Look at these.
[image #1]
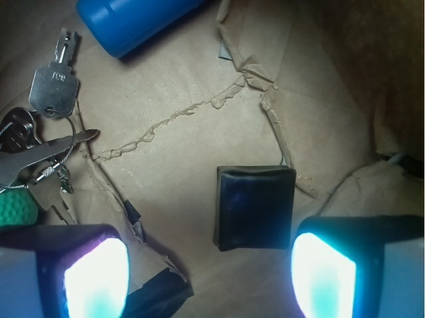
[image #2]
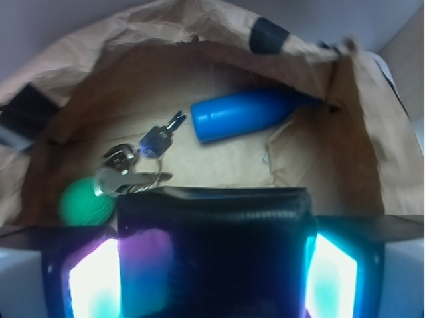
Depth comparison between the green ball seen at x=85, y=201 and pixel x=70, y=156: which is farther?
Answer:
Pixel x=70, y=156
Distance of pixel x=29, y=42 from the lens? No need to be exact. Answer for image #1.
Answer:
~0.12 metres
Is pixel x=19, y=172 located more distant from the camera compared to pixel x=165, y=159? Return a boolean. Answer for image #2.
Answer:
False
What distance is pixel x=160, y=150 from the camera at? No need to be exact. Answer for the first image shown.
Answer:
~0.14 metres
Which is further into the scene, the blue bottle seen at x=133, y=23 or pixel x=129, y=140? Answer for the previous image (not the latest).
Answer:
Pixel x=129, y=140
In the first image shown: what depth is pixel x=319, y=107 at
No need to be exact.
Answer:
~0.14 metres
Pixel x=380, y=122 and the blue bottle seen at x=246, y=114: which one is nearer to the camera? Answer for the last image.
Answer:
Pixel x=380, y=122
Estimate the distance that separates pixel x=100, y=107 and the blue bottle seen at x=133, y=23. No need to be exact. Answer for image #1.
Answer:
~0.05 metres
